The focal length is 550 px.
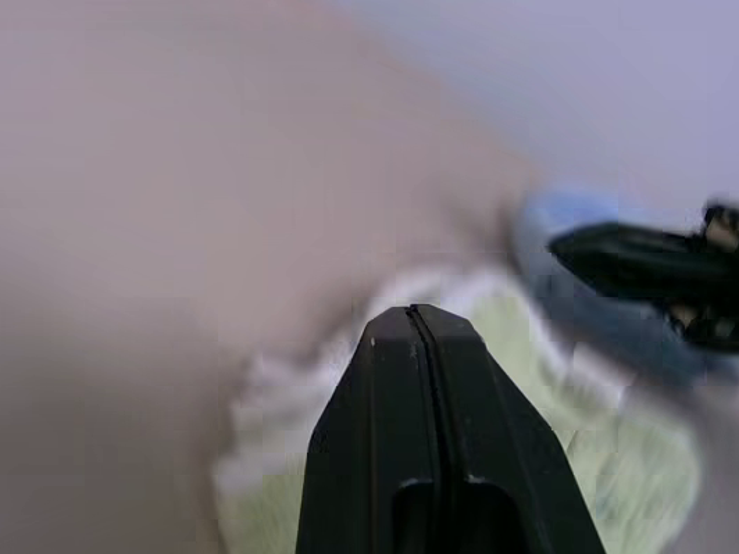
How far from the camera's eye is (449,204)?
1.274 feet

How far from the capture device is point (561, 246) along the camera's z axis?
0.760 ft

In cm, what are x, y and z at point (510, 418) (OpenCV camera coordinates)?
(1.7, 1.7, 6.6)

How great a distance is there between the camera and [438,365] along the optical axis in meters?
0.072

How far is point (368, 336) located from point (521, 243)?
30.5 centimetres

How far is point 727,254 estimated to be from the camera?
232 mm

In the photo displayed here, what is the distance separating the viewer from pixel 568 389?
0.753 ft

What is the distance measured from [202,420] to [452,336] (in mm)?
109

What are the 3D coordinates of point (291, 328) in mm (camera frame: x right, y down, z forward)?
(-30, 20, 210)

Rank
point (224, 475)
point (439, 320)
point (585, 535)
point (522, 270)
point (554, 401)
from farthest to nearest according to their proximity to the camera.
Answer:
point (522, 270) > point (554, 401) > point (224, 475) > point (439, 320) > point (585, 535)

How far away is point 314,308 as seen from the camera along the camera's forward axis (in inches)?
8.93

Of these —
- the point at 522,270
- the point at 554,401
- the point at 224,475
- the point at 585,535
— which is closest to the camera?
the point at 585,535

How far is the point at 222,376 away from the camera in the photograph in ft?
0.576

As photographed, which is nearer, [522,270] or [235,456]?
[235,456]

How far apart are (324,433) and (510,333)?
0.175m

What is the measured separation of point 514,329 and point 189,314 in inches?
5.15

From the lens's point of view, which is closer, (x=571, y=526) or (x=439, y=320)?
(x=571, y=526)

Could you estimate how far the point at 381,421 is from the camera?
0.212 ft

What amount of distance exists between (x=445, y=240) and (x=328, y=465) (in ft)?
0.946

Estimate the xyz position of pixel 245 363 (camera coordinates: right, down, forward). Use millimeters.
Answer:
(-42, 29, 185)

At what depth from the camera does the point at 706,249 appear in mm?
236

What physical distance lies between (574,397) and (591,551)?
7.31 inches
